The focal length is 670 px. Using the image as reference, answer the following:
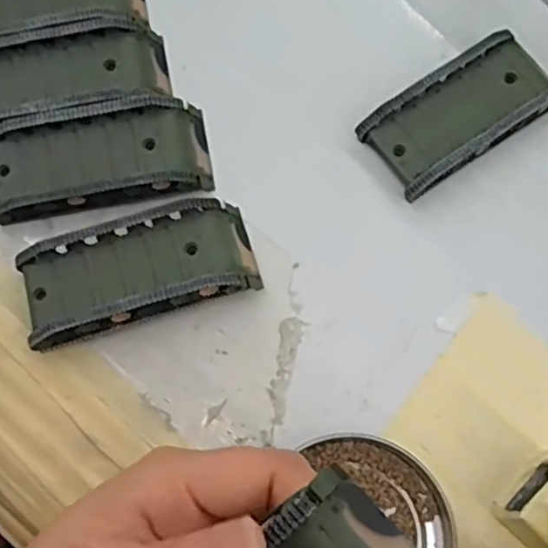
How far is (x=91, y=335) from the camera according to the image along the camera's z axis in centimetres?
28.7

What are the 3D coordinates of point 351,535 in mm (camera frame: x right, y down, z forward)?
(20, 68, 172)

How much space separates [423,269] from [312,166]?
72 millimetres

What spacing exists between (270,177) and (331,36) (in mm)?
81

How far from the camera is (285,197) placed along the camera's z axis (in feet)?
1.034

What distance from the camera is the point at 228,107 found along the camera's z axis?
330mm

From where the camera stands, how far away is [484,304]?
29.5 cm

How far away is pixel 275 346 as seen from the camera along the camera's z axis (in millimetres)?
290

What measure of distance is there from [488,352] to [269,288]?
100 mm

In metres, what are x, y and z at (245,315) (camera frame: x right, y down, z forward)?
(-0.012, 0.018, 0.294)

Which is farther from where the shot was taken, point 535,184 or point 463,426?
point 535,184

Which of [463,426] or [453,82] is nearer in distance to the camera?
[463,426]

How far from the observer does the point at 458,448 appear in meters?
0.275

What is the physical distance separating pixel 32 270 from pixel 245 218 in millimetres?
96

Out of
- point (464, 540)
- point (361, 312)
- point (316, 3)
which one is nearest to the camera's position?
point (464, 540)

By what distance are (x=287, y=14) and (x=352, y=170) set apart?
0.090 m

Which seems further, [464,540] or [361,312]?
[361,312]

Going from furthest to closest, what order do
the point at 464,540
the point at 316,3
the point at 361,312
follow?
the point at 316,3, the point at 361,312, the point at 464,540

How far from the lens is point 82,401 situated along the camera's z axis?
27.7 cm

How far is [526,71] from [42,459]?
27.8 cm

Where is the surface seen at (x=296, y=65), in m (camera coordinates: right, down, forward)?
(0.011, -0.104, 0.337)

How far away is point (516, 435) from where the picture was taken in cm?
27.6

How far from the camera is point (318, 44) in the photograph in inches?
13.28
